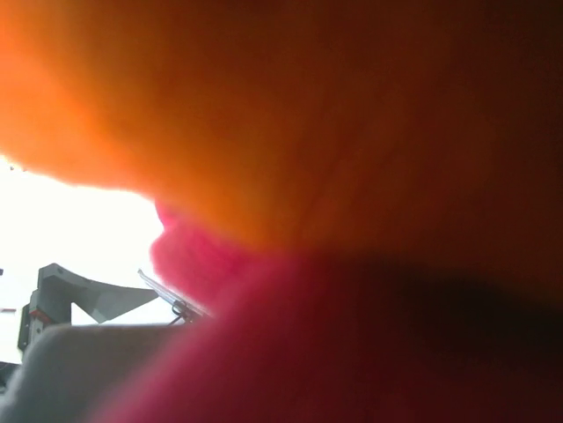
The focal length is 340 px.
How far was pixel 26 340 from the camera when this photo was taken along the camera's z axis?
0.306 metres

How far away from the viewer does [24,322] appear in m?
0.305

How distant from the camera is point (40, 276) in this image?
337 millimetres

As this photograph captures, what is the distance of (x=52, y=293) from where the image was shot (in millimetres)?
347

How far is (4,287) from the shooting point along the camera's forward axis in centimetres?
30.0

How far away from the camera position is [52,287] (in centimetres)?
35.0

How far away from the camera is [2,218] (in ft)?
2.411

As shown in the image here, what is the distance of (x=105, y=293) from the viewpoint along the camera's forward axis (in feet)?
1.326
